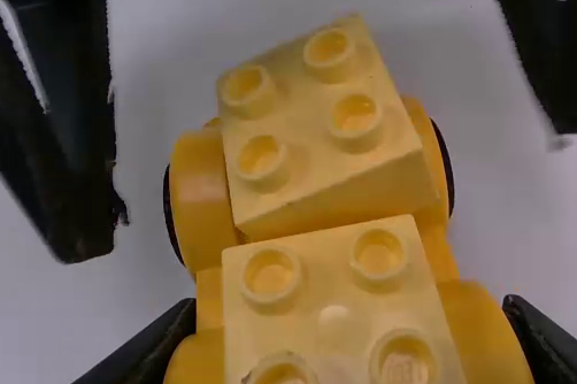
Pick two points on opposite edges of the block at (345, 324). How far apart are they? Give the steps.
Actual span ≈ 3.2 cm
Edges: (224, 328), (446, 321)
Span in the image = √((446 - 224)² + (328 - 321)²) = 222 px
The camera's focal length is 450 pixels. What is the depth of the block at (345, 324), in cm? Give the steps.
Distance = focal length × actual span / span in the image = 450 × 3.2 / 222 = 6.5 cm
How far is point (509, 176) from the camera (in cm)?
12.4
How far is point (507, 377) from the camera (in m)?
0.07
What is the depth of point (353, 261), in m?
0.07
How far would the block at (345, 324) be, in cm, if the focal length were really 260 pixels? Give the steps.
Distance = focal length × actual span / span in the image = 260 × 3.2 / 222 = 3.7 cm
